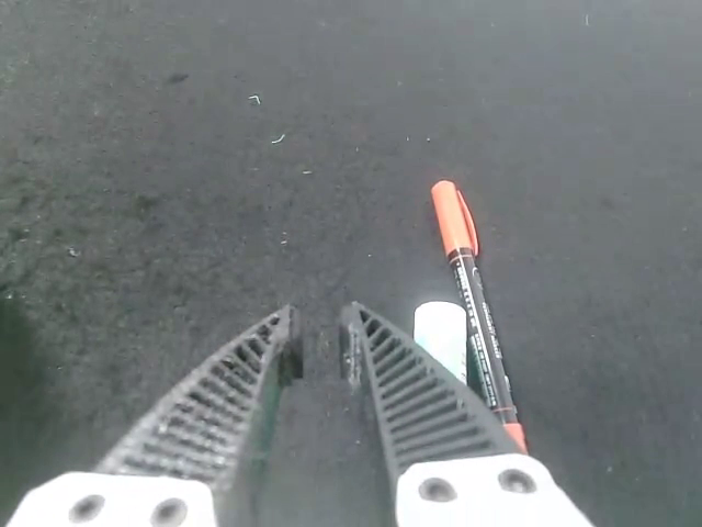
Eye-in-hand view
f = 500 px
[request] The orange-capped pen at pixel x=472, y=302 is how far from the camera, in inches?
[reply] Roughly 8.1 in from the viewpoint.
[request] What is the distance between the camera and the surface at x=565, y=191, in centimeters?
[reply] The surface at x=565, y=191 sits about 25.1 cm away.
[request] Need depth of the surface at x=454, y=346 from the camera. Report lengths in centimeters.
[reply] It's about 18.2 cm away.
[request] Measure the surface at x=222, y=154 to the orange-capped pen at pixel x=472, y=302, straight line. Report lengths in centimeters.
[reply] Approximately 14.3 cm.
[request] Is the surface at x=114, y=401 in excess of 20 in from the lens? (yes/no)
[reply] no
